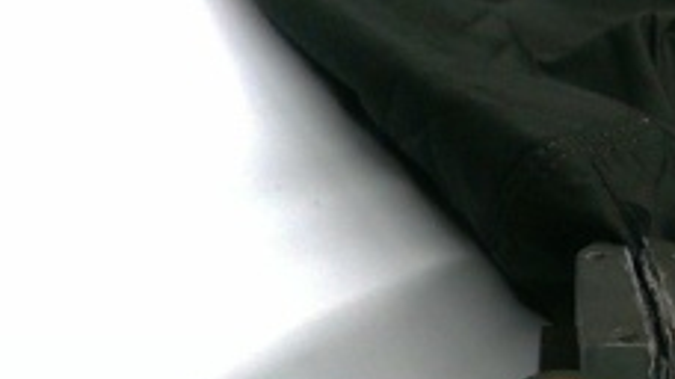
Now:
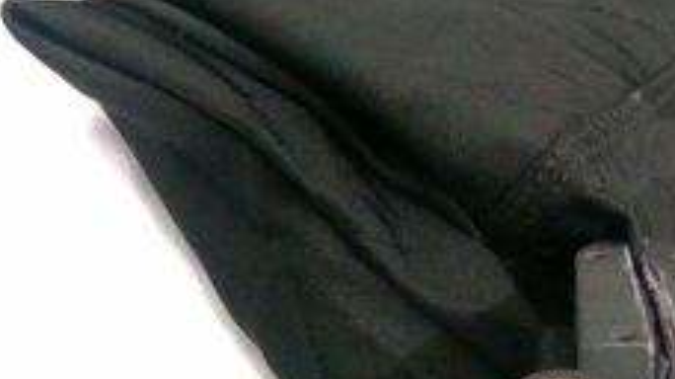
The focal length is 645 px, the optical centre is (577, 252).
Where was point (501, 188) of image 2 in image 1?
moved
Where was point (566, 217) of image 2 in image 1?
moved
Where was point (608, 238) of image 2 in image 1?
moved
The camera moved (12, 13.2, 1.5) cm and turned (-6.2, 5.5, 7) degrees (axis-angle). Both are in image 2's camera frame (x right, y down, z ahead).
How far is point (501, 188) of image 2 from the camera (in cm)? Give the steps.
Same point in image 1: it moved, so can't triangulate
Estimated depth ≈ 10.7 cm
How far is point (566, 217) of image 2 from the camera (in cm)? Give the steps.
Same point in image 1: it moved, so can't triangulate
Estimated depth ≈ 11.3 cm
